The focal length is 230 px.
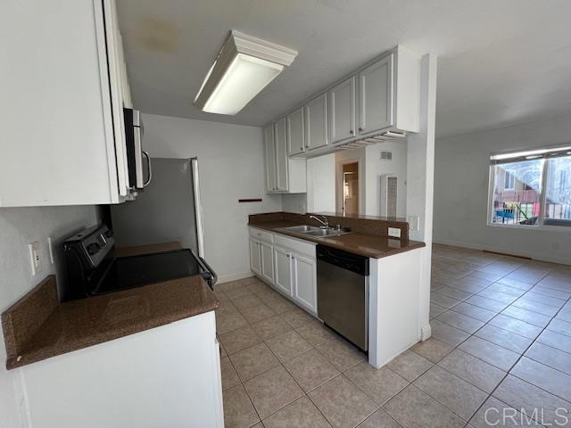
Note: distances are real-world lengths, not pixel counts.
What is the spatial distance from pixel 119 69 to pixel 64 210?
88 centimetres

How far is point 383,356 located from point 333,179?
264cm

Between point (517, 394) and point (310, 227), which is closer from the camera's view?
point (517, 394)

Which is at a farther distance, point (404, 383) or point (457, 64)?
point (457, 64)

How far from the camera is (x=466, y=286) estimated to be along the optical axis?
3254mm

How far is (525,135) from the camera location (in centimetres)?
425

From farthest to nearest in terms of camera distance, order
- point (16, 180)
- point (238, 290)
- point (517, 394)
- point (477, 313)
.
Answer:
point (238, 290)
point (477, 313)
point (517, 394)
point (16, 180)

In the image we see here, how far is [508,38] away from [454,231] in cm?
457

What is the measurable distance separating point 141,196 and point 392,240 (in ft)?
8.23

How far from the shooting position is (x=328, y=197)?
3871mm

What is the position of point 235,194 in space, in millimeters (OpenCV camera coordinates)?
(-798, -304, 3699)

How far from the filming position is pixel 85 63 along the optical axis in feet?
2.46

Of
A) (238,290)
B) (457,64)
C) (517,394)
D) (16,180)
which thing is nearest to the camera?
(16,180)

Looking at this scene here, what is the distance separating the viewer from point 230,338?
2279 millimetres

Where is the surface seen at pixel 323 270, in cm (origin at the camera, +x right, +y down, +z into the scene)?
(36, 54, 224)

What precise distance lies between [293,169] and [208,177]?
4.20 feet

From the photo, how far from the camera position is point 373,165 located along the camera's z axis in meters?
4.96

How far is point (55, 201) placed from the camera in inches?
29.6

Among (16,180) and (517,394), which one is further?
(517,394)

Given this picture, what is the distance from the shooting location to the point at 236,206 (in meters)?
3.73

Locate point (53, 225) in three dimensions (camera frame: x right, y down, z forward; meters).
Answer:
(-1.15, 0.06, 1.15)

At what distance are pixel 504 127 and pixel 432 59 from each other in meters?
3.93

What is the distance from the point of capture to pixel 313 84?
7.81 feet
